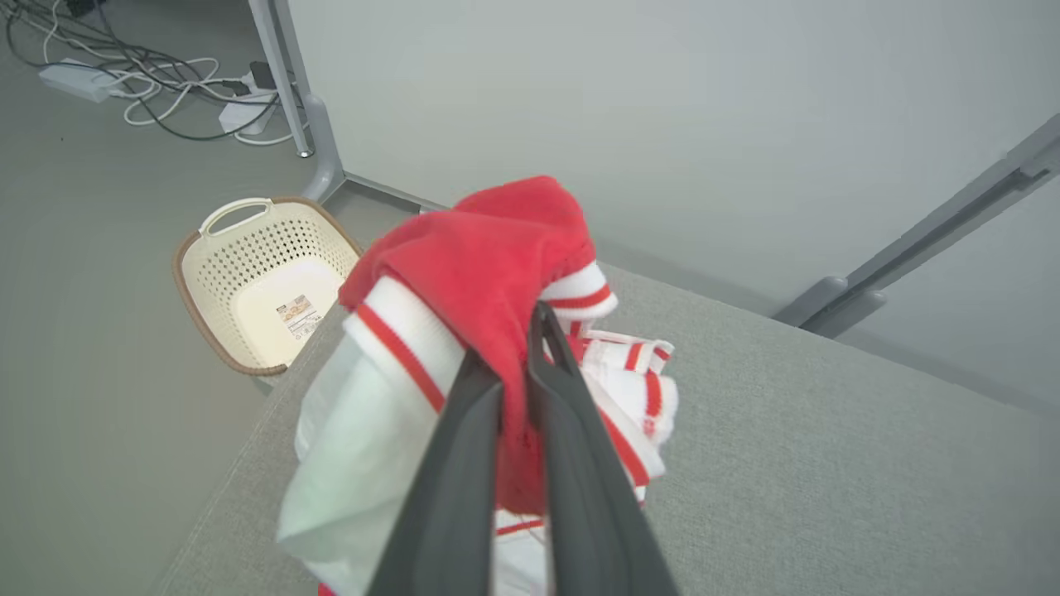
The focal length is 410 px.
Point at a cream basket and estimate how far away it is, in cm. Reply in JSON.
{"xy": [282, 240], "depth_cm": 74.6}
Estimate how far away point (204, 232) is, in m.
0.652
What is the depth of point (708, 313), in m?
0.429
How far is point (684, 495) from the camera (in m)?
0.308
